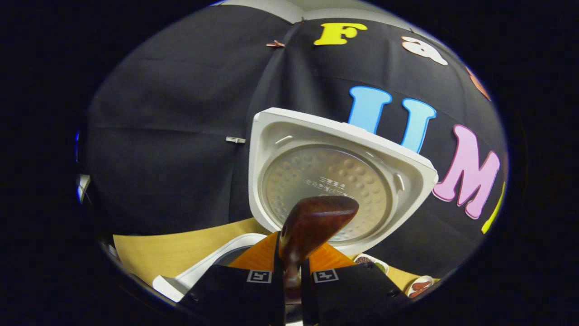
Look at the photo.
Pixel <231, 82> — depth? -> ~21.9 inches
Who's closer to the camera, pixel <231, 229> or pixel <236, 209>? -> pixel <231, 229>
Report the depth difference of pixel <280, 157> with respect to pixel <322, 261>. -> ~4.2 inches
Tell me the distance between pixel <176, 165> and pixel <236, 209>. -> ~18.9 inches
